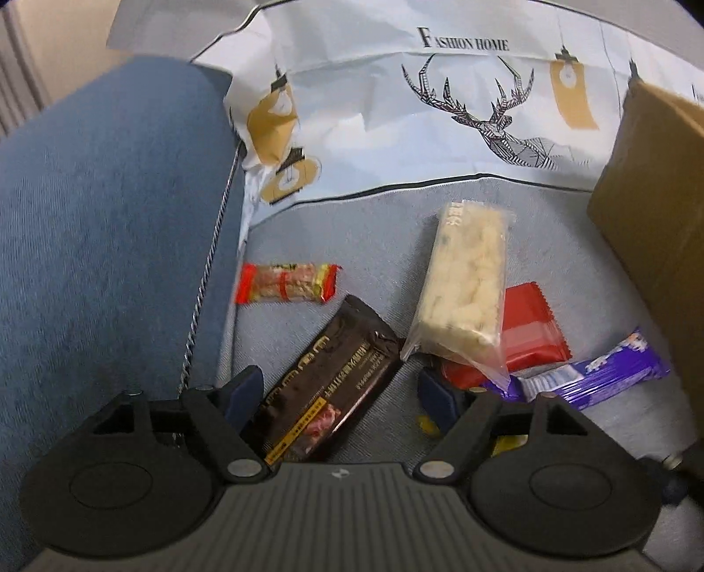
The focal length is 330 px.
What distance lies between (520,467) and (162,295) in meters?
0.15

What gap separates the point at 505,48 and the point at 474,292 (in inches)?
14.62

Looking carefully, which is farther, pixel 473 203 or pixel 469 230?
pixel 473 203

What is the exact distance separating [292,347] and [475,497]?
5.87 inches

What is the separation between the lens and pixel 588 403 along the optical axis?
12.1cm

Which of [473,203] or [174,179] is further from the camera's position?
[473,203]

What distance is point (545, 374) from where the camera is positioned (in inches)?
5.48

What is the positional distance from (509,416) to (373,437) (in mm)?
84

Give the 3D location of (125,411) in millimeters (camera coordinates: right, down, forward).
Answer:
(-64, 34, 76)

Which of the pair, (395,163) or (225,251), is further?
(395,163)

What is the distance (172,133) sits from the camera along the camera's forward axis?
0.16 meters

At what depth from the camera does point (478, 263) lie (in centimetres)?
16.1

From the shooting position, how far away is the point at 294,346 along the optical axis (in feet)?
0.62

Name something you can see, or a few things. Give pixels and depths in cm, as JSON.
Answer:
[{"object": "red pack", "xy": [533, 334], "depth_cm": 15.6}, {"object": "blue cushion", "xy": [110, 219], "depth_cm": 10.6}, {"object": "purple pack", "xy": [593, 374], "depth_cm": 12.5}, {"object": "long pale rice bar", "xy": [466, 281], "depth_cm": 15.3}, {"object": "small red-and-yellow pack", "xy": [286, 288], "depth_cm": 20.3}, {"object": "dark brown pack", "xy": [325, 383], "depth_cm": 15.4}]

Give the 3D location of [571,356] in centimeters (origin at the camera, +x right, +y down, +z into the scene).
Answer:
(13.0, 3.5, 15.1)

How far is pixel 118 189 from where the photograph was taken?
113mm

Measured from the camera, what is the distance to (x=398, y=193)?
0.24m

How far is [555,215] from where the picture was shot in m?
0.22
